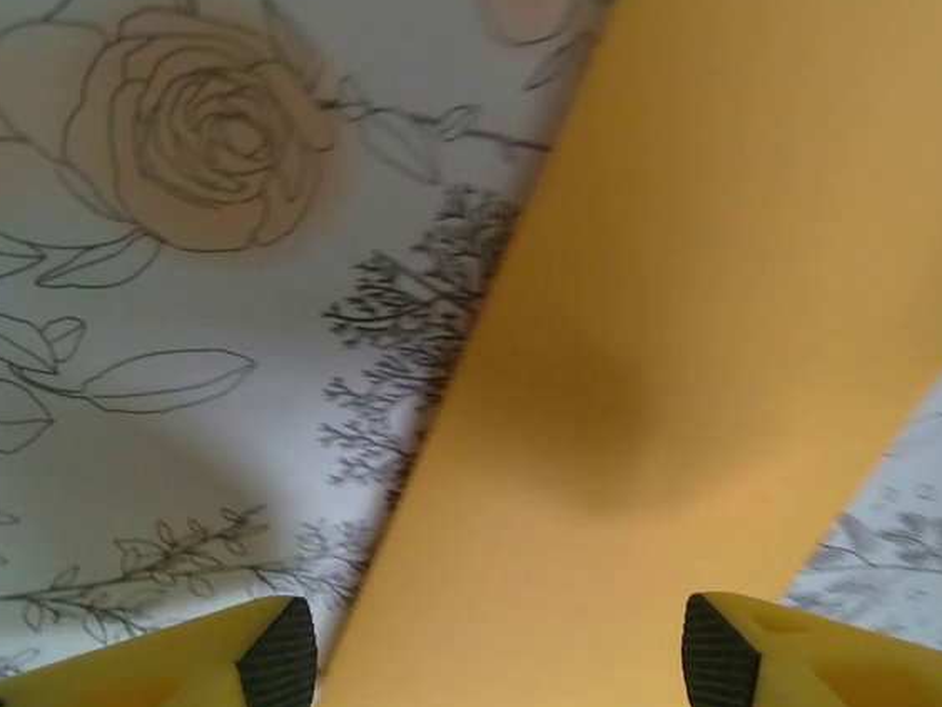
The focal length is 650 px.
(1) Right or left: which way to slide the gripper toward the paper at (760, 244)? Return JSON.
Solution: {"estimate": "right"}
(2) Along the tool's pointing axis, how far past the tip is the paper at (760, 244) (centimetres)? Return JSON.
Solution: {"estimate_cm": 3.6}
